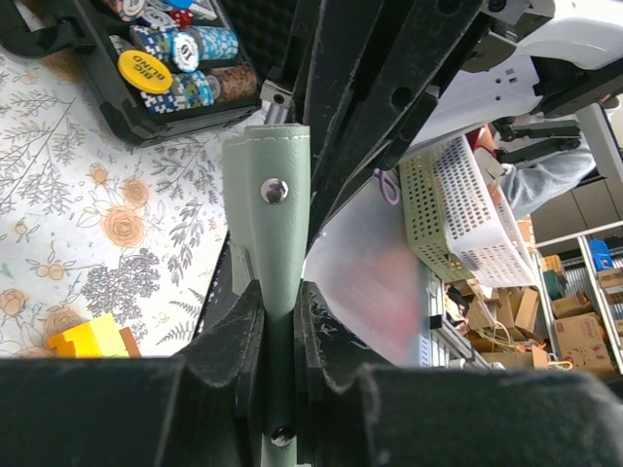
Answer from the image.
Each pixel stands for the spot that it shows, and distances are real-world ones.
line length the spot at (x=273, y=143) to the spot at (x=331, y=77): 6.4 centimeters
closer to viewer the spot at (x=307, y=57) vs the spot at (x=273, y=143): the spot at (x=273, y=143)
depth at the spot at (x=362, y=301): 68.1 centimeters
less depth (the spot at (x=514, y=155) vs the spot at (x=331, y=77)): the spot at (x=331, y=77)
Euclidean distance the spot at (x=362, y=301) to the spot at (x=307, y=57): 54.3 centimeters
the spot at (x=155, y=394) camera range: 3.0 centimeters
estimated depth of the spot at (x=88, y=146): 38.1 centimeters
